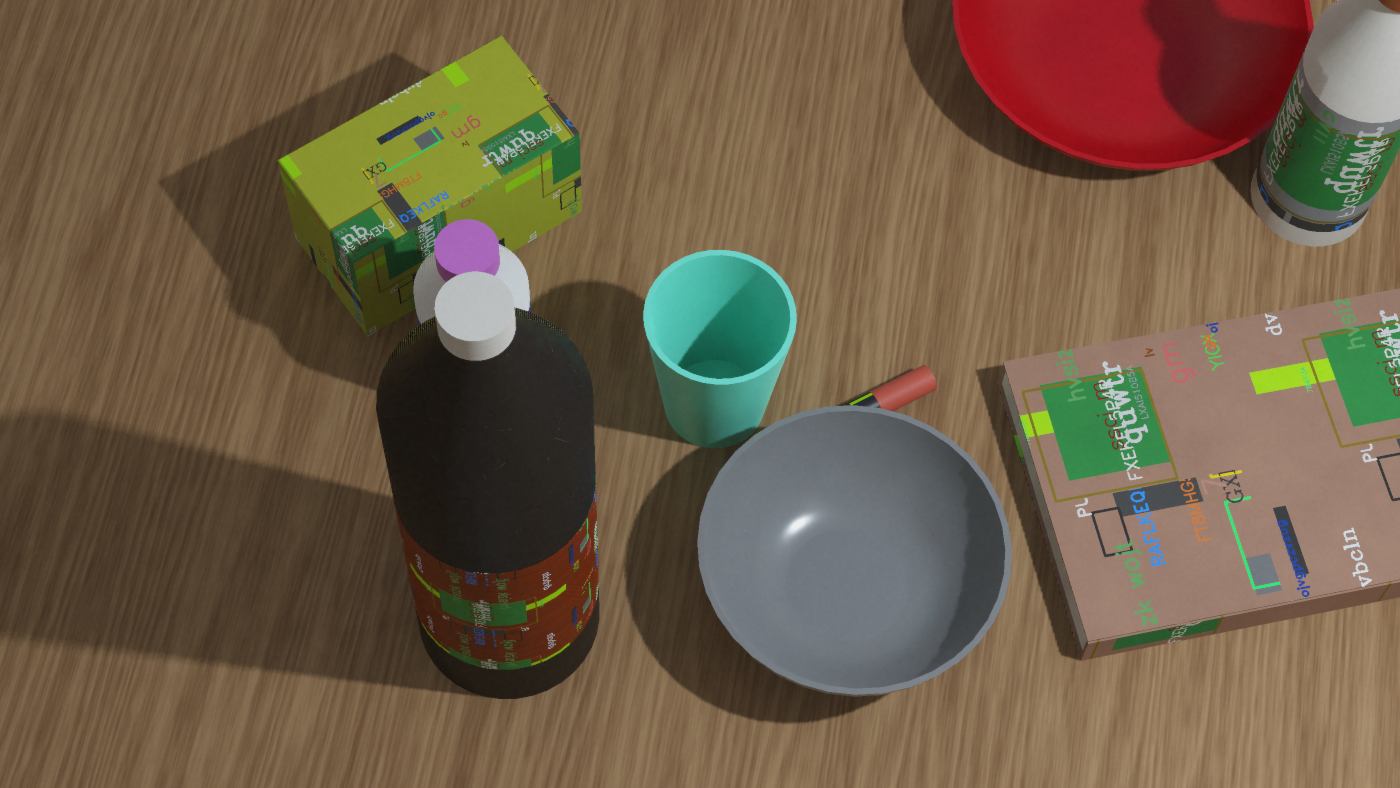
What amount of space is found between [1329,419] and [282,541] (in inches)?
20.57

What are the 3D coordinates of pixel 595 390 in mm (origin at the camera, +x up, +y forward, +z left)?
(2, 1303, 53)

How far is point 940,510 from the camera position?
125.6 cm

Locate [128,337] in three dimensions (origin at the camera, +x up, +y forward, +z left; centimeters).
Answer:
(2.9, 131.1, 29.2)

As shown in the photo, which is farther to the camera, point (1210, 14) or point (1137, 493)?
point (1210, 14)

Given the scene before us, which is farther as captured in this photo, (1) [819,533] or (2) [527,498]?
(1) [819,533]

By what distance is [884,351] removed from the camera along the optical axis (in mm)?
1318

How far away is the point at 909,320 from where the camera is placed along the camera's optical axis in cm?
132.6

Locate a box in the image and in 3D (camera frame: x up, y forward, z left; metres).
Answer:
(431, 177), at (0.107, 1.267, 0.132)

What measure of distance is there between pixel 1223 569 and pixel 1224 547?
0.012 metres

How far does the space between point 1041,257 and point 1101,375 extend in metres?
0.087

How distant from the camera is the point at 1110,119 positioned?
1380 millimetres

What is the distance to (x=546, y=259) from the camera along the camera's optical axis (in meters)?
1.337

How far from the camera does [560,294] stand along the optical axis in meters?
1.328

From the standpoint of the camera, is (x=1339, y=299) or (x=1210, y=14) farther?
(x=1210, y=14)

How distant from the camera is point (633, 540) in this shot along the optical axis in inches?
49.87

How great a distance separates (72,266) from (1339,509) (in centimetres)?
65.3

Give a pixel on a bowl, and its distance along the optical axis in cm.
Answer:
(854,550), 126.3 cm

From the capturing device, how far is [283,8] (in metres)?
1.404
